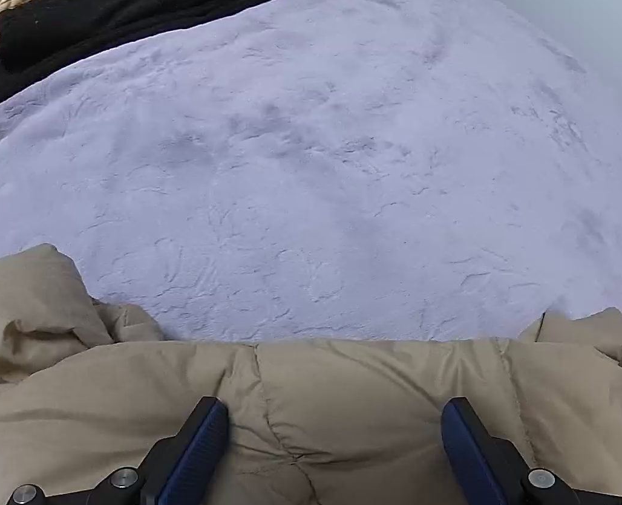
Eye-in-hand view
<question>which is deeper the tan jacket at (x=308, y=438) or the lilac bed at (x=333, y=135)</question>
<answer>The lilac bed is further.</answer>
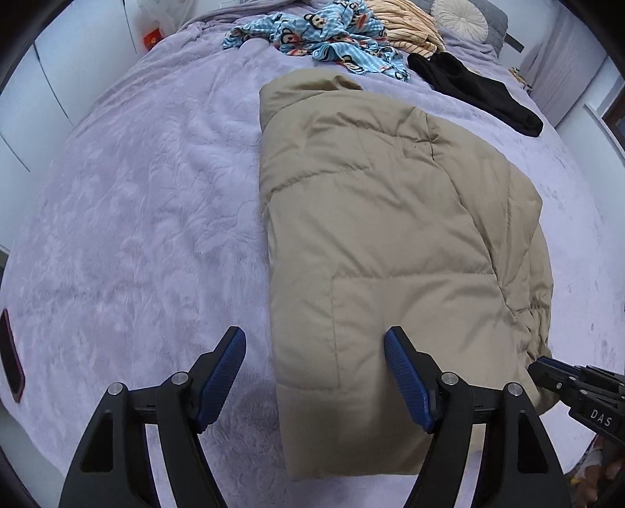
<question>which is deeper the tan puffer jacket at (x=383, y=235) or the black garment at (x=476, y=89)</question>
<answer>The black garment is further.</answer>
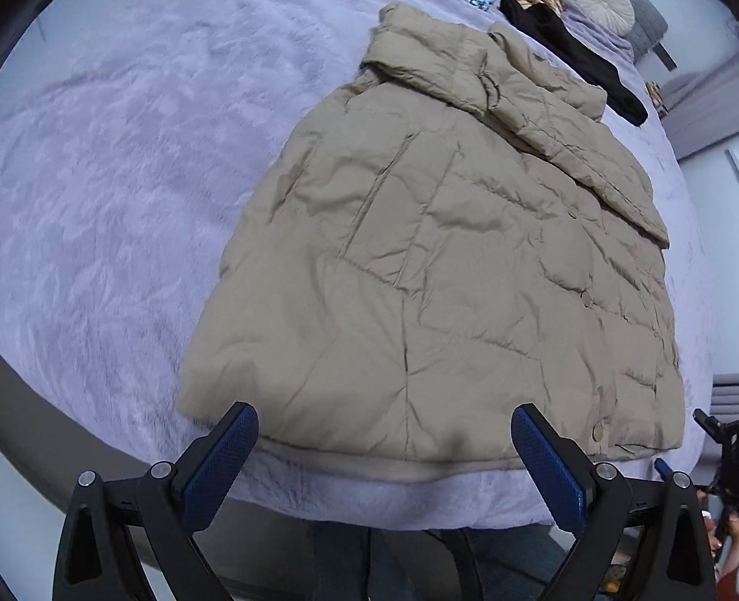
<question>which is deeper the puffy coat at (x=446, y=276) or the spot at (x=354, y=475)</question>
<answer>The puffy coat at (x=446, y=276) is further.</answer>
